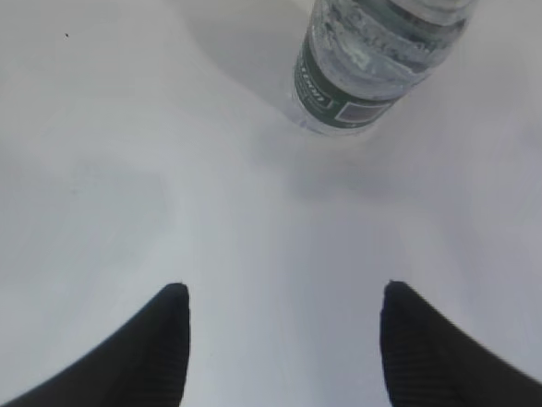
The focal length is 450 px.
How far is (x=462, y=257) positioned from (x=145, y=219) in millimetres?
191

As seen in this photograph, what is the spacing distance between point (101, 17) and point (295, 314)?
0.21 m

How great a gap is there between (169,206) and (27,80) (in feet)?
0.36

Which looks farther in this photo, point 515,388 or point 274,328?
point 274,328

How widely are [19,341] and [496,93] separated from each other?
0.32m

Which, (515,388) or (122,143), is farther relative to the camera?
(122,143)

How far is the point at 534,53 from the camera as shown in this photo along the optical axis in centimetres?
29.0

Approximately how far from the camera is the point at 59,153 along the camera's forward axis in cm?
26.5

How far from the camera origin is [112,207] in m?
0.26

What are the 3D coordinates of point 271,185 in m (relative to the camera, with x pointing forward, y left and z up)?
(0.272, 0.000, 0.011)

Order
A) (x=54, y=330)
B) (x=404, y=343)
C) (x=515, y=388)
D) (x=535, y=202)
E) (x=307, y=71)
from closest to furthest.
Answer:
(x=515, y=388)
(x=404, y=343)
(x=307, y=71)
(x=54, y=330)
(x=535, y=202)

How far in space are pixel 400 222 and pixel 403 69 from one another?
12.6 centimetres

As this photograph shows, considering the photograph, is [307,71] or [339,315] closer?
[307,71]

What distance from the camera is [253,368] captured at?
26.2 cm

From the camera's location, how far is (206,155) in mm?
271

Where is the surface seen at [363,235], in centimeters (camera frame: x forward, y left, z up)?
(27.3, -5.6, -1.9)

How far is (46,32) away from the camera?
10.64 inches

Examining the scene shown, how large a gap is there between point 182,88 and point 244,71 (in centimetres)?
3.9

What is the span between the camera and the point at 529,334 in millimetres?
275

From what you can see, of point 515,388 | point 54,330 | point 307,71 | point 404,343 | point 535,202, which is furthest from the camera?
point 535,202

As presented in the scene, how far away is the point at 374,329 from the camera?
26.9cm

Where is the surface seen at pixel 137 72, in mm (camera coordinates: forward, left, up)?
(272, 80, 78)

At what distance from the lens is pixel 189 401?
258 millimetres
